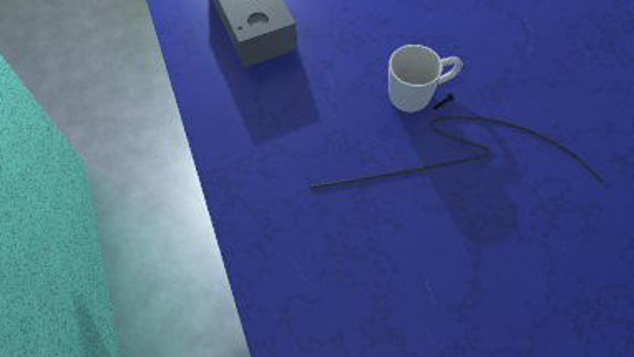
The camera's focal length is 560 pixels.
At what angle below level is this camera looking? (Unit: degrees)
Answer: 63
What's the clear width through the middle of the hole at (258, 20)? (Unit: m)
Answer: 0.03
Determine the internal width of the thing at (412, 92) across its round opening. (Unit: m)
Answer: 0.07
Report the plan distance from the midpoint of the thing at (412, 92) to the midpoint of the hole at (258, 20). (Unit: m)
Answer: 0.24
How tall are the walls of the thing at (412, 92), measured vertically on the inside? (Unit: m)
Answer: 0.07
